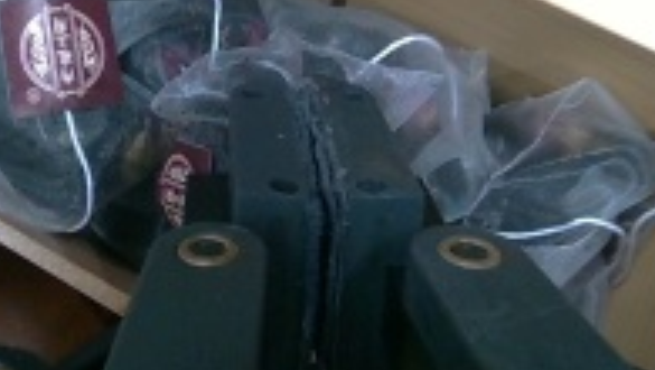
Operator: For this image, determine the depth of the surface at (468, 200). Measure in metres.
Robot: 0.134
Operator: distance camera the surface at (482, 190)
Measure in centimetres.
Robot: 13.4
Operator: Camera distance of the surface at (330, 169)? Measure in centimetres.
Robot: 8.9
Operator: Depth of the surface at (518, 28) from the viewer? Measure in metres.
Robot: 0.120
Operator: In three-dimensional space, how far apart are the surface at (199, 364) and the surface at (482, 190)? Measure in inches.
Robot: 3.4
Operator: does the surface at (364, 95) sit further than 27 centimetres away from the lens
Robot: No
